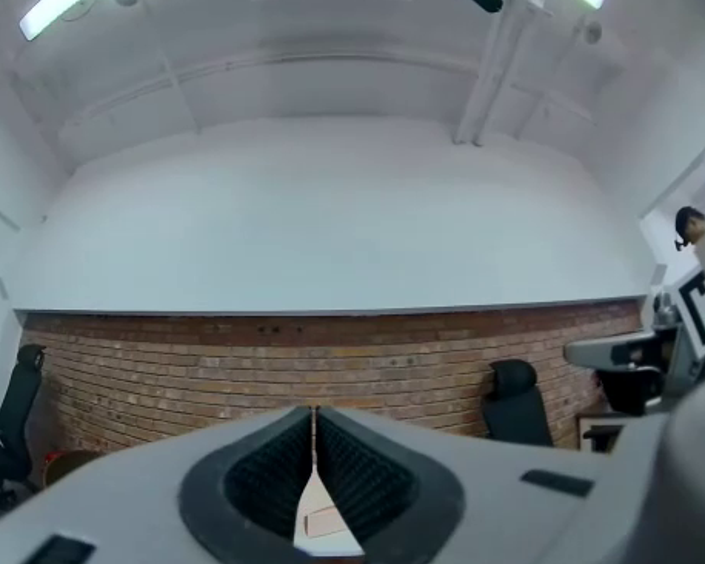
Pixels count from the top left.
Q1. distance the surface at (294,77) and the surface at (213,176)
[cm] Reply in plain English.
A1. From the surface at (294,77) to the surface at (213,176) it is 98.4 cm.

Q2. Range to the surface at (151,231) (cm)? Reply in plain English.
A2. The depth of the surface at (151,231) is 108.3 cm.

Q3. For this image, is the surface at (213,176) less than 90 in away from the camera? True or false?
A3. True.

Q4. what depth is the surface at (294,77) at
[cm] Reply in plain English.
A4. From where the picture was taken, the surface at (294,77) is about 138.4 cm away.

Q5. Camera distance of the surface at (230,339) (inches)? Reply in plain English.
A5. The surface at (230,339) appears at a camera distance of 40.4 in.

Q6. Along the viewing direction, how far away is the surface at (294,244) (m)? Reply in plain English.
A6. In camera coordinates, the surface at (294,244) has a depth of 1.135 m.

